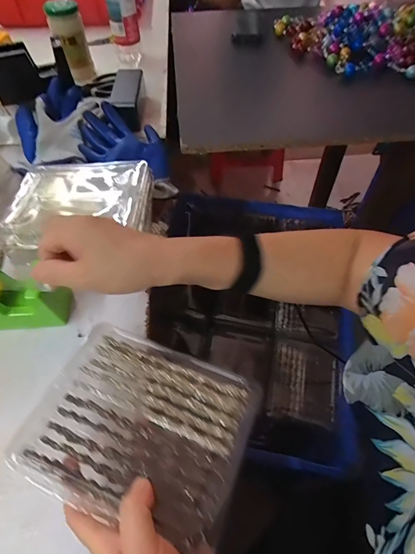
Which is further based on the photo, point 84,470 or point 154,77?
point 154,77

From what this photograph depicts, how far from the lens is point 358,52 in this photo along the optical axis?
709 mm

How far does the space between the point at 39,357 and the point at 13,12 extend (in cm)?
90.2

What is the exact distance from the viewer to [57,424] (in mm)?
298

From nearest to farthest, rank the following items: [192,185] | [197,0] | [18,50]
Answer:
[18,50] → [197,0] → [192,185]

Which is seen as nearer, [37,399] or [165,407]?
[165,407]

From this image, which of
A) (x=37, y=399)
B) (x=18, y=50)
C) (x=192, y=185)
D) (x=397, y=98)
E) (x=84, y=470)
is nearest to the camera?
(x=84, y=470)

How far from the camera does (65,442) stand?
291 millimetres

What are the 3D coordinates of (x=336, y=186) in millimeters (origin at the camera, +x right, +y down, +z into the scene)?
(556, -388, 1432)

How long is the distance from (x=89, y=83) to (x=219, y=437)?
70.9 cm

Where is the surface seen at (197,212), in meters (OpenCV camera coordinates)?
(-0.030, -0.194, 0.989)

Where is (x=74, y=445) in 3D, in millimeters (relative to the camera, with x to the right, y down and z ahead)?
(-116, 147, 290)

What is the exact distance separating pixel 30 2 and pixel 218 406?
1.02 metres

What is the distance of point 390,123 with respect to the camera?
0.75 m

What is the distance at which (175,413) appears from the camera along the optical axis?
306 mm

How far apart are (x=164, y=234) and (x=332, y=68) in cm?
53.8

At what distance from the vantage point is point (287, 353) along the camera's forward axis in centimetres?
74.1

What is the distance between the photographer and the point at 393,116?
73.5 centimetres

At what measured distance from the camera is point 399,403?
29.6cm

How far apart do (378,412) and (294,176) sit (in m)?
1.51

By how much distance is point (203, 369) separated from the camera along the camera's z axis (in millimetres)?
324

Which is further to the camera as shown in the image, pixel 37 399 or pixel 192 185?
pixel 192 185

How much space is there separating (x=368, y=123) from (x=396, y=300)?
25.83 inches
